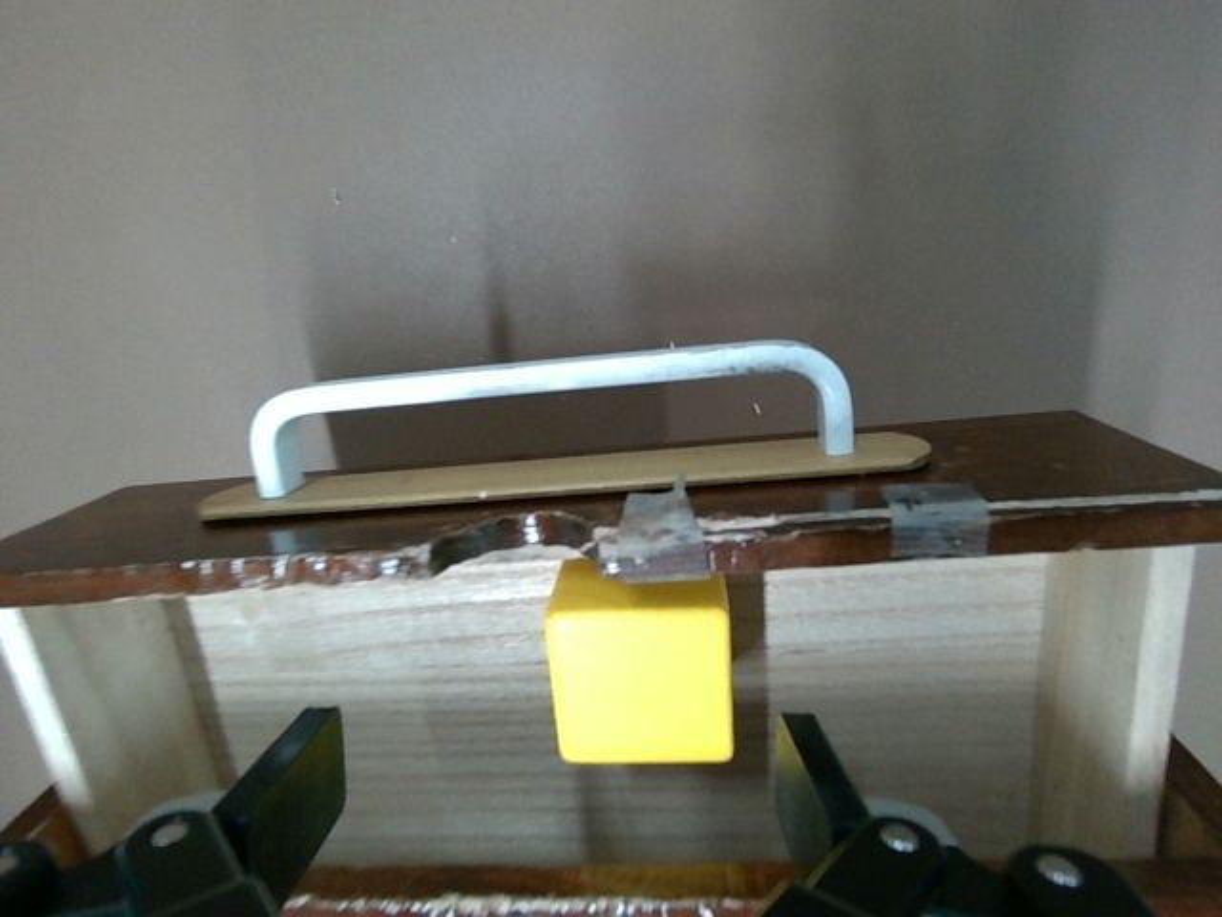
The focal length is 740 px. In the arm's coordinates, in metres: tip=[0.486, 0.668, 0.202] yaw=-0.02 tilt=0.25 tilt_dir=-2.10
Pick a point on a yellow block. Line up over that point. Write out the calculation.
Yellow block: pixel (638, 654)
Where the gripper would land: (591, 638)
Error right in the image ~ 0.012 m
Error up in the image ~ -0.005 m
Image right, in the arm's axes = (cos(yaw), sin(yaw)) = (cos(-0.02), sin(-0.02)) = (1.000, -0.020)
Image up, in the arm's axes = (-sin(yaw), cos(yaw)) = (0.020, 1.000)
Move = error right * image right + error up * image up = 0.012 * (1.000, -0.020) + (-0.005) * (0.020, 1.000) = (0.012, -0.005) m
Target = tip + move = (0.486, 0.668) + (0.012, -0.005) = (0.498, 0.663) m
Distance to move = sqrt(0.012**2 + (-0.005)**2) = 0.013 m
Lined up already (within 0.02 m)? 0.013 < 0.02, so yes
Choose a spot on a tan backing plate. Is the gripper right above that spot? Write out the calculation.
Tan backing plate: pixel (774, 459)
Where the gripper would land: (591, 638)
Error right in the image ~ 0.047 m
Error up in the image ~ 0.046 m
Image right, in the arm's axes = (cos(yaw), sin(yaw)) = (cos(-0.02), sin(-0.02)) = (1.000, -0.020)
Image up, in the arm's axes = (-sin(yaw), cos(yaw)) = (0.020, 1.000)
Move = error right * image right + error up * image up = 0.047 * (1.000, -0.020) + 0.046 * (0.020, 1.000) = (0.048, 0.045) m
Target = tip + move = (0.486, 0.668) + (0.048, 0.045) = (0.534, 0.713) m
Distance to move = sqrt(0.048**2 + 0.045**2) = 0.066 m
Lined up (within 0.02 m)? 0.066 >= 0.02, so no
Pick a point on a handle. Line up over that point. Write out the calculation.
Handle: pixel (676, 363)
Where the gripper would land: (591, 638)
Error right in the image ~ 0.021 m
Error up in the image ~ 0.070 m
Image right, in the arm's axes = (cos(yaw), sin(yaw)) = (cos(-0.02), sin(-0.02)) = (1.000, -0.020)
Image up, in the arm's axes = (-sin(yaw), cos(yaw)) = (0.020, 1.000)
Move = error right * image right + error up * image up = 0.021 * (1.000, -0.020) + 0.070 * (0.020, 1.000) = (0.022, 0.070) m
Target = tip + move = (0.486, 0.668) + (0.022, 0.070) = (0.508, 0.738) m
Distance to move = sqrt(0.022**2 + 0.070**2) = 0.073 m
Lined up already (within 0.02 m)? 0.073 >= 0.02, so no
